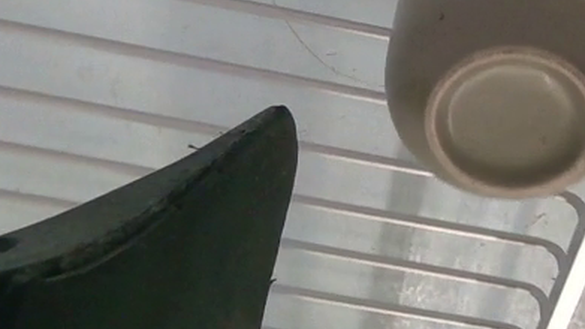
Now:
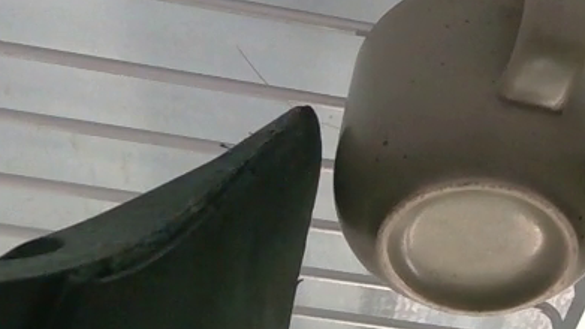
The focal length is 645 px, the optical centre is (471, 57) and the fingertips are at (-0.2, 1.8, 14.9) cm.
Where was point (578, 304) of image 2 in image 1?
[579, 233]
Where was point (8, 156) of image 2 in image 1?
[55, 127]
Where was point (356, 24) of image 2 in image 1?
out of view
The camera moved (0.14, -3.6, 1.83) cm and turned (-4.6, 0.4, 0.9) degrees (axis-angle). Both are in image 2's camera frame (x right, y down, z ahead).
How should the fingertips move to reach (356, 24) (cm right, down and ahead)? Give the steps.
Same point in image 1: out of view, so can't triangulate
Depth: about 20.7 cm
Right of the camera = (x - centre x) * depth / focal length = (356 - 471) * 20.7 / 645 = -3.7 cm
Down from the camera = (y - centre y) * depth / focal length = (24 - 57) * 20.7 / 645 = -1.1 cm
From the fingertips = (right, down, depth) - fingertips = (-3.7, -1.1, 20.7) - (-0.2, 1.8, 14.9) = (-3.5, -2.9, 5.8) cm
Would closing now pinch that exact spot? no
